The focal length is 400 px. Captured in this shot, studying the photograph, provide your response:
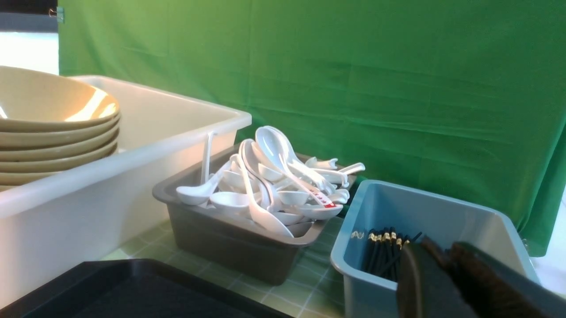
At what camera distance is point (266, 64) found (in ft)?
2.406

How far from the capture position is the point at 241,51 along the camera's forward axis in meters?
0.748

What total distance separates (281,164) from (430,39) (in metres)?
0.290

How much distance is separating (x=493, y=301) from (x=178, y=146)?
0.525 meters

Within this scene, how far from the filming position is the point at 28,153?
0.413 meters

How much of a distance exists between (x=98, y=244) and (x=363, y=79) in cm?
46.3

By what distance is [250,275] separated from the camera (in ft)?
1.759

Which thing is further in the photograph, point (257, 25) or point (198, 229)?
point (257, 25)

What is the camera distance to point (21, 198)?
371 mm

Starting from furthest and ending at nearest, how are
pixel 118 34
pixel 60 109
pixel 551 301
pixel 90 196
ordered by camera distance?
pixel 118 34 > pixel 60 109 > pixel 90 196 > pixel 551 301

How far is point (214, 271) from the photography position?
0.538m

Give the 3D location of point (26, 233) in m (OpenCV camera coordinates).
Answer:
(-0.260, 0.066, 0.395)

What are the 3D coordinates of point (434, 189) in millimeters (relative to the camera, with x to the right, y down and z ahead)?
(239, 38, 670)

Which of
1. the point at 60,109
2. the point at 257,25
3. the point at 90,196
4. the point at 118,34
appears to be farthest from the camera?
the point at 118,34

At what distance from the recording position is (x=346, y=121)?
0.701 meters

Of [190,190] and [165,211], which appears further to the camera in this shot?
[165,211]

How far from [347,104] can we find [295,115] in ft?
0.341

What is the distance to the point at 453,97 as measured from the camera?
61.2 cm

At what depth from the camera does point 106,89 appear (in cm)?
85.5

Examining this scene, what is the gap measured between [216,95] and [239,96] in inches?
2.07

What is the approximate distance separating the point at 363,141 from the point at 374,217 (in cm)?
13.3

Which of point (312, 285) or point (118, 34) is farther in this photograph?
point (118, 34)

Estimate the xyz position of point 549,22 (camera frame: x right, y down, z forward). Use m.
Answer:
(0.340, -0.189, 0.528)
